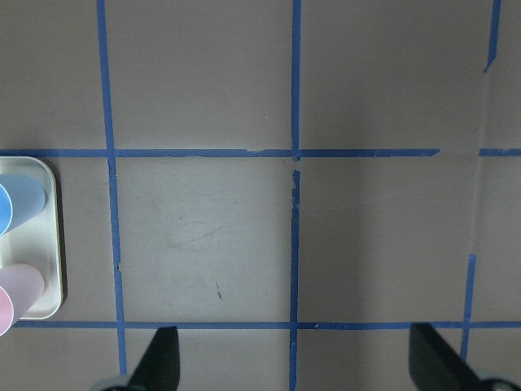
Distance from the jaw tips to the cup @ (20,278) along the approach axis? 29.8 cm
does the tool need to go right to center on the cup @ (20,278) no
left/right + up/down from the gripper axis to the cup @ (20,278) left: 31.6 cm and down: 7.9 cm
